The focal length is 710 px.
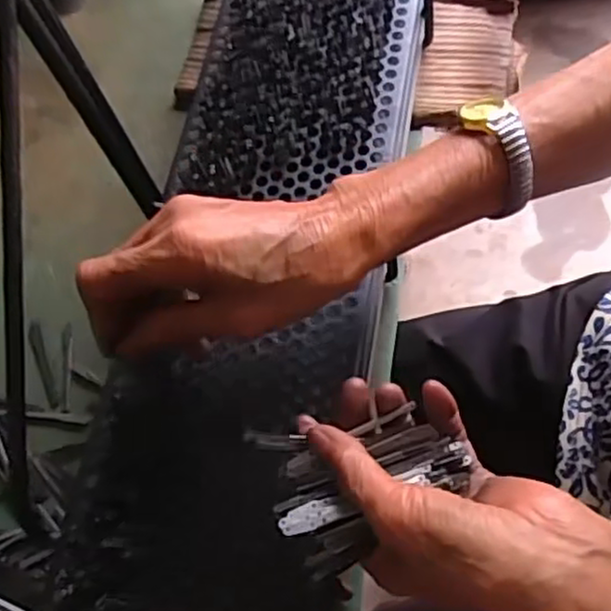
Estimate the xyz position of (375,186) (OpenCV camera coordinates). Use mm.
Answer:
(36, -58, 354)

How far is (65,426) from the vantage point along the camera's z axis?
0.489 m

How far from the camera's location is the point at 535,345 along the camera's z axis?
506 millimetres

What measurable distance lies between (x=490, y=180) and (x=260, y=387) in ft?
0.557

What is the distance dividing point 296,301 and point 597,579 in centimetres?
17.7

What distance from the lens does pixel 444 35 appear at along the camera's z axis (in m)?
0.598

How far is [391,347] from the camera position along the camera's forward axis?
479mm

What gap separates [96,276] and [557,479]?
31.4 centimetres

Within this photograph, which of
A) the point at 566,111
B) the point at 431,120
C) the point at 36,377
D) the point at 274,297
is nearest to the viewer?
the point at 274,297

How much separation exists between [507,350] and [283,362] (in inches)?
7.70

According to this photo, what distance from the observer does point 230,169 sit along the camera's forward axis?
1.536ft

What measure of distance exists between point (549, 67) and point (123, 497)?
4.198 ft

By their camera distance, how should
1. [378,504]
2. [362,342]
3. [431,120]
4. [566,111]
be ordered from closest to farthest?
[378,504] < [566,111] < [362,342] < [431,120]

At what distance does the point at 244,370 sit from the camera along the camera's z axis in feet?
1.336

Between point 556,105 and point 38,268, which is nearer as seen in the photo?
point 556,105

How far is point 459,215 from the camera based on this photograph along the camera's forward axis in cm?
36.8

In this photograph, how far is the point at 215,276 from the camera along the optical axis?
322mm

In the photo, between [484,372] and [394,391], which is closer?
[394,391]

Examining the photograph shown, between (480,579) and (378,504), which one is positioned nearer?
(480,579)

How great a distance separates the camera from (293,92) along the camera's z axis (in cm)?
48.6

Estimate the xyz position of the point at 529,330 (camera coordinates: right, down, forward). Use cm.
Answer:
(16.7, 1.9, 51.2)

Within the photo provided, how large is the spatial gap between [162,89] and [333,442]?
42.0 cm

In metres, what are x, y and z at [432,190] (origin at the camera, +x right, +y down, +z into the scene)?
(0.064, -0.056, 0.351)
